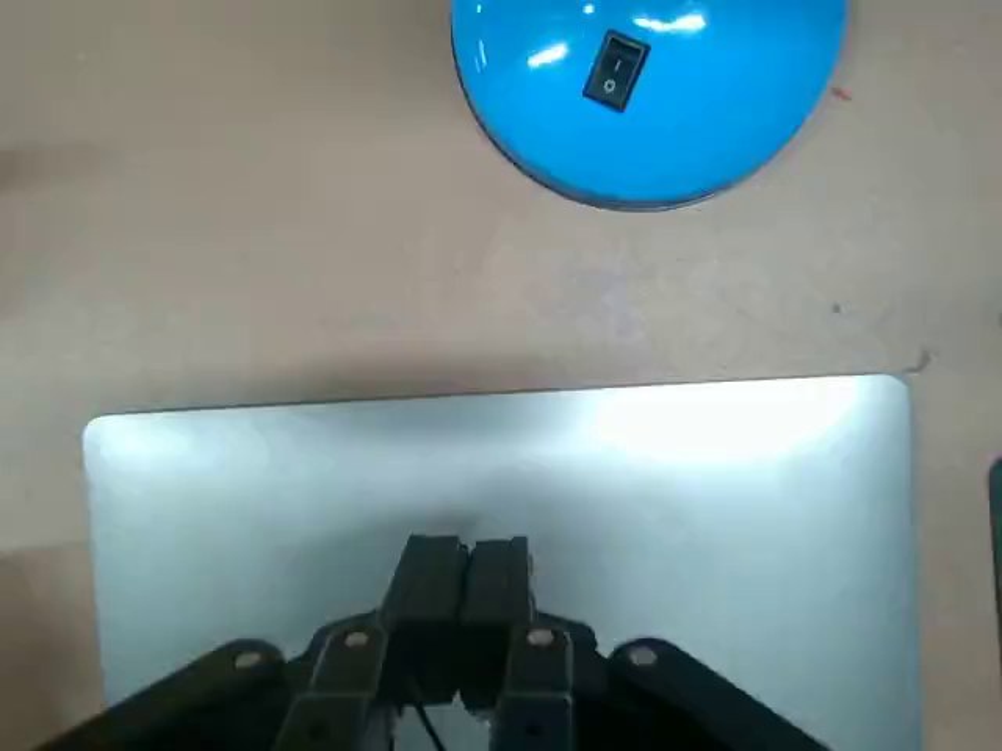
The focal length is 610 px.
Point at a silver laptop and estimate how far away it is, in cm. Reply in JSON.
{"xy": [725, 520], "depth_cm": 22.1}
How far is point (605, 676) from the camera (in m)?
0.099
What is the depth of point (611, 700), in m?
0.094
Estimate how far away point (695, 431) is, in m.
0.220
